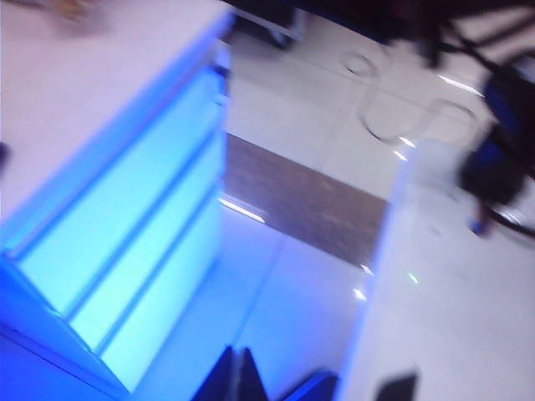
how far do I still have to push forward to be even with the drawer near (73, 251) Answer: The approach-axis offset between the TCP and the drawer near (73, 251) is 27.2 cm.
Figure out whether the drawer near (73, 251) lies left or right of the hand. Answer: Relative to the end effector, the drawer near (73, 251) falls on the left.
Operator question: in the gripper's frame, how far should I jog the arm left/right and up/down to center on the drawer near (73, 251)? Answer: The in-plane displacement from the gripper axis to the drawer near (73, 251) amounts to 21.4 cm to the left and 17.0 cm down.
